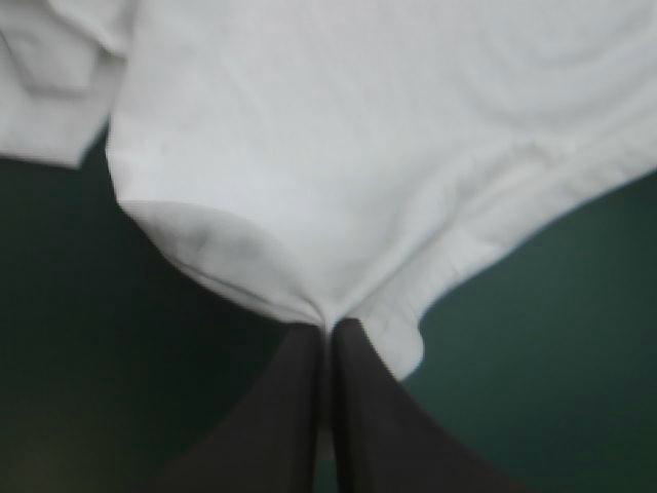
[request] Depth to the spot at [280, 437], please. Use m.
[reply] 0.071 metres.
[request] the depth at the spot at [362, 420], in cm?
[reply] 7.6 centimetres.
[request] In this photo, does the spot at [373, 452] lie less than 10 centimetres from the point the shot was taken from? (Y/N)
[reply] Y.
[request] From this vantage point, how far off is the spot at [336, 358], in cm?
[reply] 9.9 centimetres.
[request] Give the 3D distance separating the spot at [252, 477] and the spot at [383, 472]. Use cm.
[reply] 1.6 centimetres.
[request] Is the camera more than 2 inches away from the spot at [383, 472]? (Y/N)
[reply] Y.
